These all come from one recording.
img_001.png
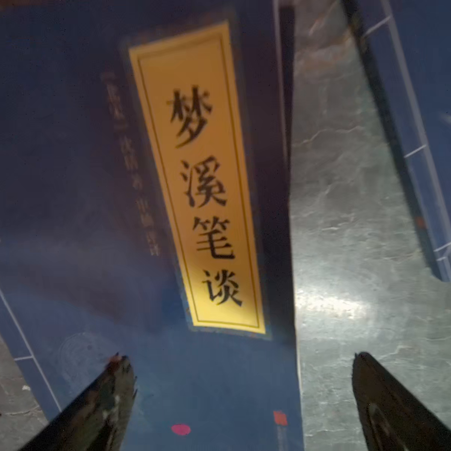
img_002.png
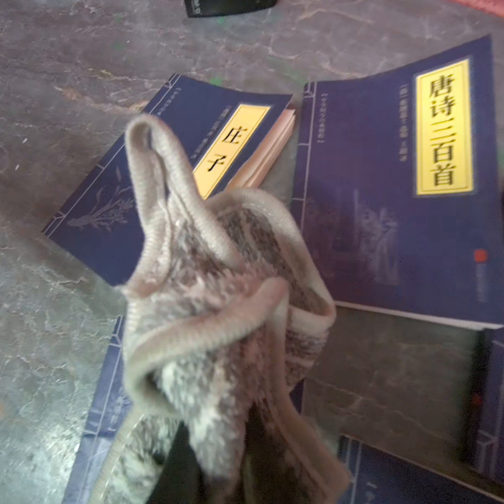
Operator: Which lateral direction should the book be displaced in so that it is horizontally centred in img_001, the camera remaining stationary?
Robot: right
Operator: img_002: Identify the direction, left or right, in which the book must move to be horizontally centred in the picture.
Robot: left
